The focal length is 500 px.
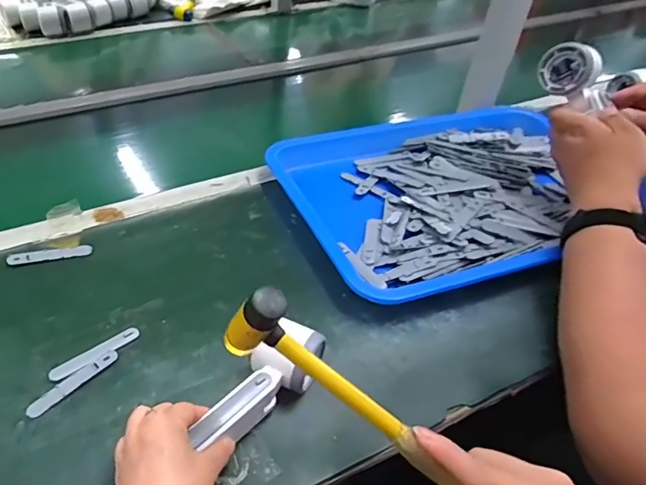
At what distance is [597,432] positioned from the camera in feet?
1.510

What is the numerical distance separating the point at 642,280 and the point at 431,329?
0.627 feet

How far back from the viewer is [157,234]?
603 millimetres

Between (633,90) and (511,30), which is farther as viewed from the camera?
(511,30)

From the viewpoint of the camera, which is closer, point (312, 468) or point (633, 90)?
point (312, 468)

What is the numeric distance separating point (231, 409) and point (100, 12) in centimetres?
110.5

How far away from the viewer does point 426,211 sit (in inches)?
26.19

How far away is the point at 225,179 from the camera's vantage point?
0.712 m

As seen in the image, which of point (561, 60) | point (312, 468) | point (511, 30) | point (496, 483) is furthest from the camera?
point (511, 30)

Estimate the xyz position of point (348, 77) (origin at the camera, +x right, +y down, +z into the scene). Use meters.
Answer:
(0.084, -0.662, 2.128)

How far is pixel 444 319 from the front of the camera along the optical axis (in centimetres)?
56.5

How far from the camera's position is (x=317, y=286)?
575mm

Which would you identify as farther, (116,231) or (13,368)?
(116,231)

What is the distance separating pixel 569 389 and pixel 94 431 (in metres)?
0.436

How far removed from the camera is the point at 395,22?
2036 millimetres

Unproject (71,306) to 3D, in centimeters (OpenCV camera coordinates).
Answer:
(-27.7, 7.0, 50.2)

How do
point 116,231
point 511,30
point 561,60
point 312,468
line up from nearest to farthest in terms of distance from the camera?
point 312,468
point 116,231
point 561,60
point 511,30

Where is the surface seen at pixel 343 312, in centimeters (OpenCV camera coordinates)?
(1.8, 7.8, 55.0)

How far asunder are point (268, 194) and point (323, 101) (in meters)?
1.534

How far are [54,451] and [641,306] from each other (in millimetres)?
537

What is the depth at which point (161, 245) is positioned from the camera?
0.591 m

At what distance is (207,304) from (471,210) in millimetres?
351

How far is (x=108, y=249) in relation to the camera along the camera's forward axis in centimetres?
57.1
